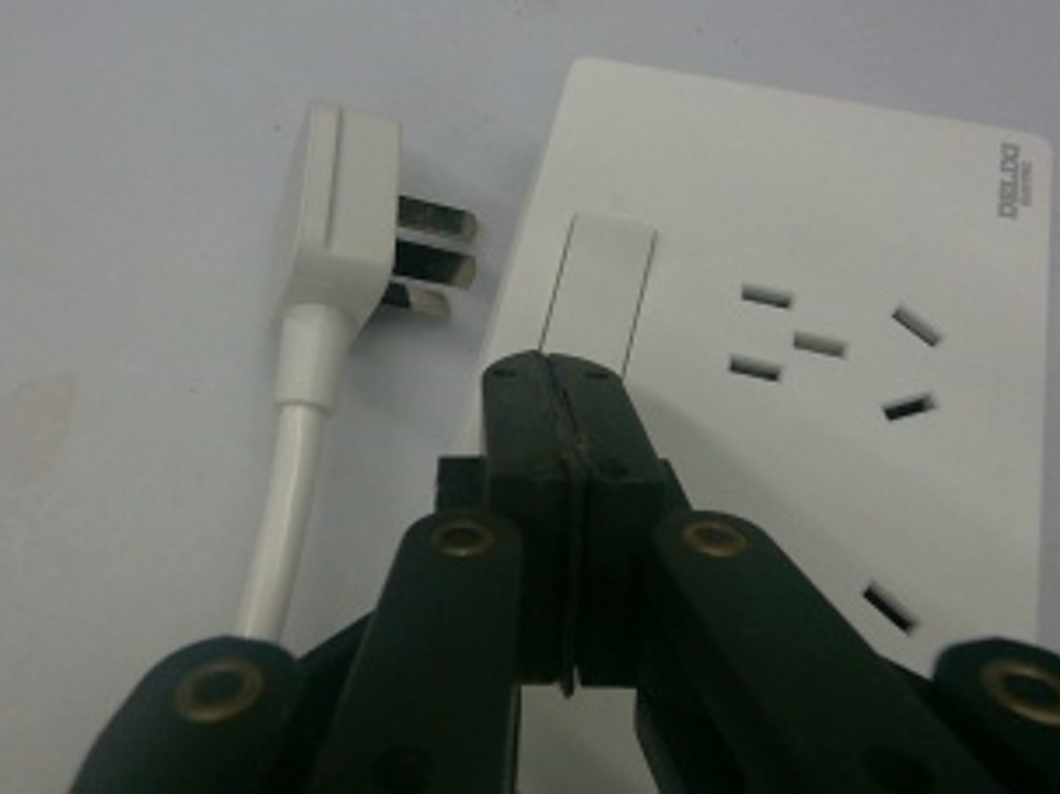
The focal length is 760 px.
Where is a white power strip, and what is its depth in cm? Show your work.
Pixel: (781, 253)
Edges: (494, 319), (1042, 414)
Apparent span = sqrt((1042 - 494)^2 + (414 - 319)^2) = 556 px
Real span: about 8.4 cm
Depth = focal length * real span / apparent span = 760 * 8.4 / 556 = 11.5 cm
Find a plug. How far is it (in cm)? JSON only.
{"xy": [351, 271], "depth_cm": 12.1}
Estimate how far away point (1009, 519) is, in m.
0.108
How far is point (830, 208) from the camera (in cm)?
12.7
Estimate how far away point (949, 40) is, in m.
0.166
